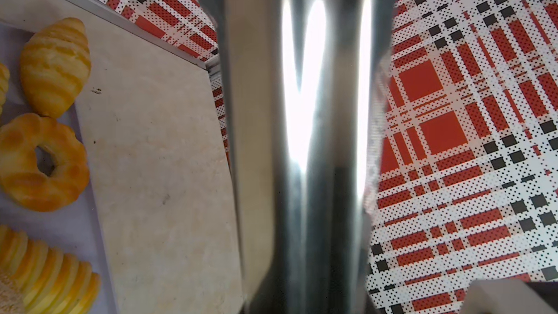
I want to know the distance between the gripper fingertips and the lilac tray at x=70, y=234.
A) 38.1 centimeters
B) 59.1 centimeters
C) 91.8 centimeters
D) 142.4 centimeters

A

Lateral offset direction of the shell-shaped bun at x=55, y=65 relative to the TCP: left or right?
A) left
B) right

A

Does the TCP fall short of the shell-shaped bun at x=55, y=65 after 20 centimeters along its heading?
A) Yes
B) No

A

